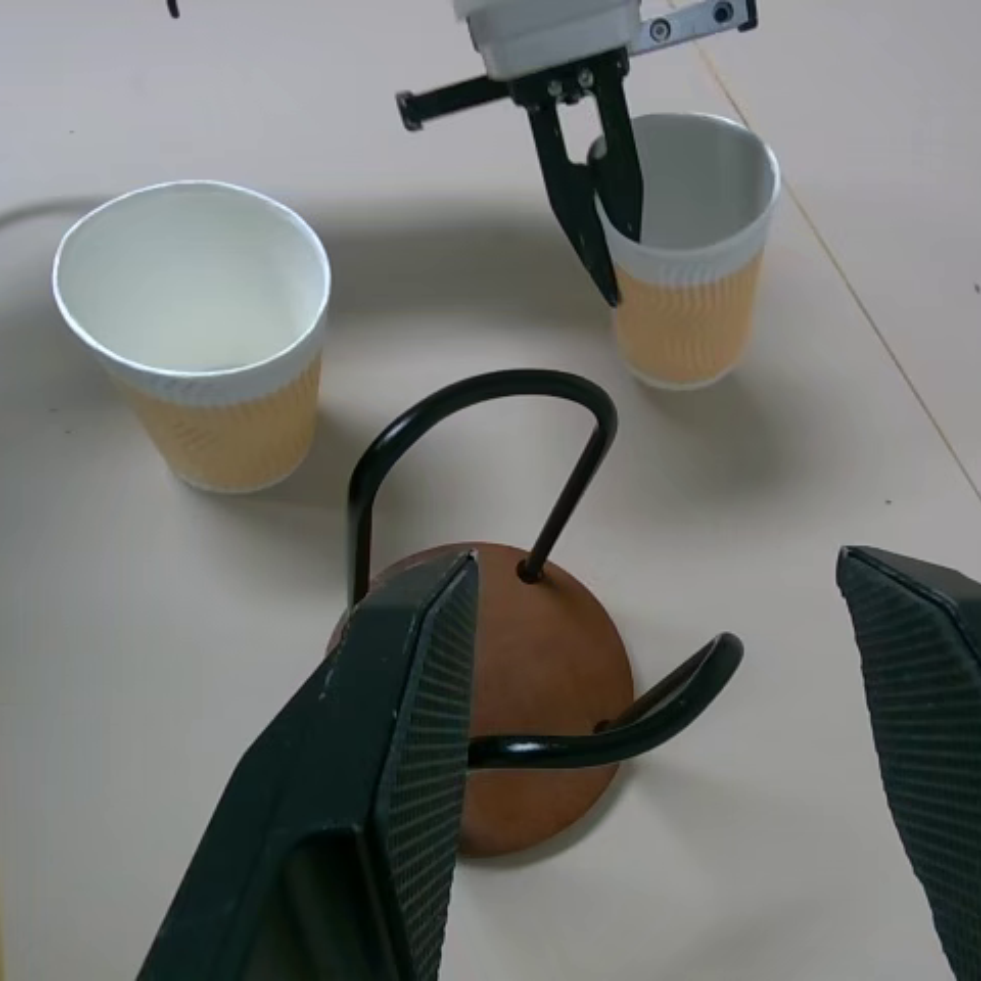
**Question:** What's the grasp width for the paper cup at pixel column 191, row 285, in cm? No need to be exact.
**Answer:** Roughly 7 cm.

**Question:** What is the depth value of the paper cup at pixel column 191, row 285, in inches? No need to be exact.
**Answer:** Roughly 11 in.

